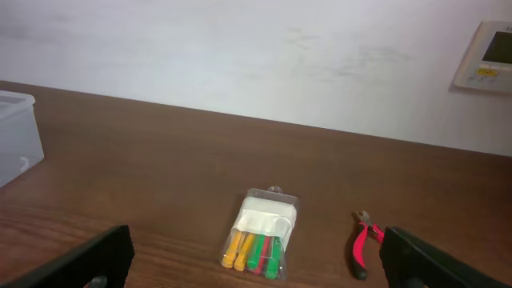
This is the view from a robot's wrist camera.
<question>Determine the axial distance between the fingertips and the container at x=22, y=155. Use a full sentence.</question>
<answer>The along-axis distance from the fingertips to the container at x=22, y=155 works out to 9.8 inches.</answer>
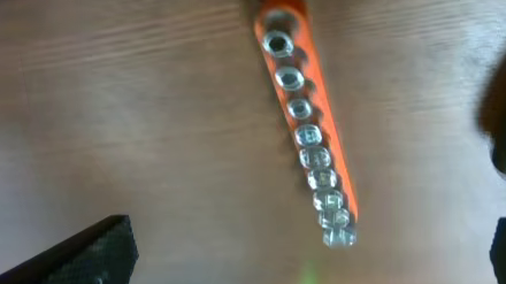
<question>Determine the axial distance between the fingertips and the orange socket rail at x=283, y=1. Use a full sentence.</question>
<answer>The along-axis distance from the fingertips to the orange socket rail at x=283, y=1 works out to 1.7 inches.</answer>
